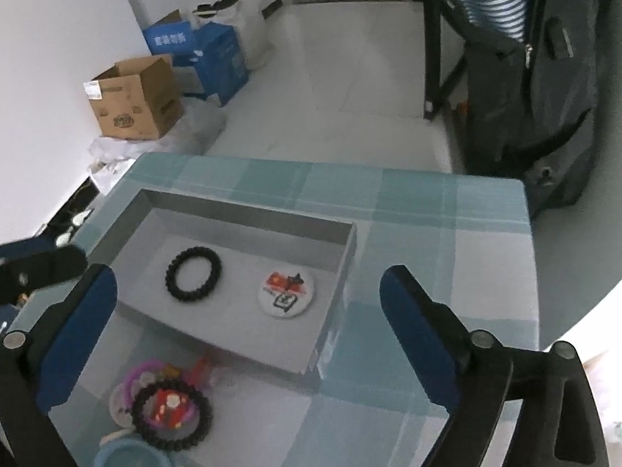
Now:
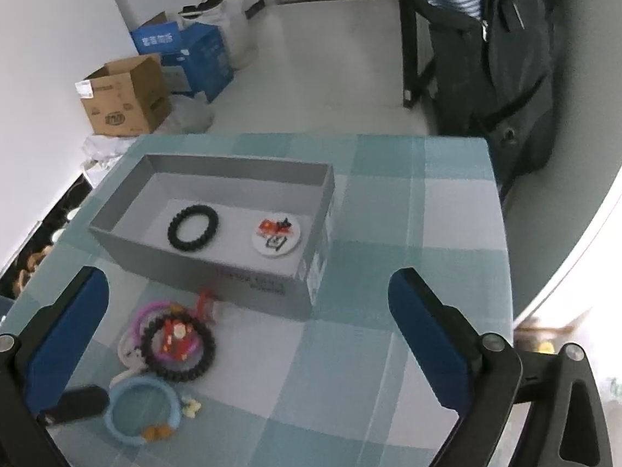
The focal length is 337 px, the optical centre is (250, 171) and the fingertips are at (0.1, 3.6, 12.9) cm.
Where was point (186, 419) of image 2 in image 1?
out of view
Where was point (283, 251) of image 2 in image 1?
[293, 312]
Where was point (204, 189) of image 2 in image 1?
[207, 230]
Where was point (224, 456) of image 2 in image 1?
out of view
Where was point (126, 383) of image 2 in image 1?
[116, 443]
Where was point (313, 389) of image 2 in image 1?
out of view
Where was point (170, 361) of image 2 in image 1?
[162, 429]
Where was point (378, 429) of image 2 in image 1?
out of view
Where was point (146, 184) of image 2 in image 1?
[144, 219]
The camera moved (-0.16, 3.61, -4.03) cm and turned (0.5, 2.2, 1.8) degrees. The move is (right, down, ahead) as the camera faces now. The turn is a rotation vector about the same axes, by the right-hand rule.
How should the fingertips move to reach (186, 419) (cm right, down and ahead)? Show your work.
In image 1: out of view, so can't triangulate
Estimated depth ≈ 17.5 cm
Right of the camera ≈ -4.2 cm
Down from the camera ≈ 16.3 cm
Offset = (right, down, depth) - fingertips = (-4.2, 16.3, 17.5) - (0.1, 3.6, 12.9) = (-4.3, 12.7, 4.6) cm
Between the fingers? no
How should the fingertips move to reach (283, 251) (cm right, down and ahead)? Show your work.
In image 1: (293, 312)
Lens distortion: too large to triangulate
Estimated depth ≈ 25.8 cm
Right of the camera = (x - centre x) * depth / focal length = (283 - 250) * 25.8 / 337 = 2.5 cm
Down from the camera = (y - centre y) * depth / focal length = (251 - 171) * 25.8 / 337 = 6.1 cm
Offset = (right, down, depth) - fingertips = (2.5, 6.1, 25.8) - (0.1, 3.6, 12.9) = (2.4, 2.5, 12.9) cm
Between the fingers? no
